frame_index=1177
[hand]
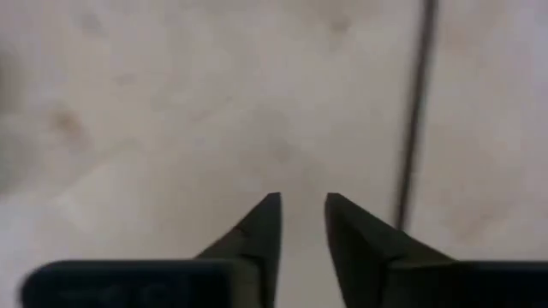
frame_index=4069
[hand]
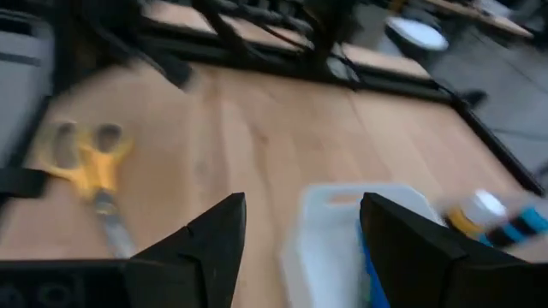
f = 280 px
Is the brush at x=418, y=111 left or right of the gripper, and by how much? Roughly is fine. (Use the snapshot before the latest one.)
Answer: 0.06 m right
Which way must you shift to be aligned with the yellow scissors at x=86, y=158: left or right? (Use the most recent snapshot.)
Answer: left
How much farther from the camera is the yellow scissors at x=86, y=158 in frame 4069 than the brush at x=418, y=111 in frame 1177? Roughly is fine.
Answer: 0.12 m
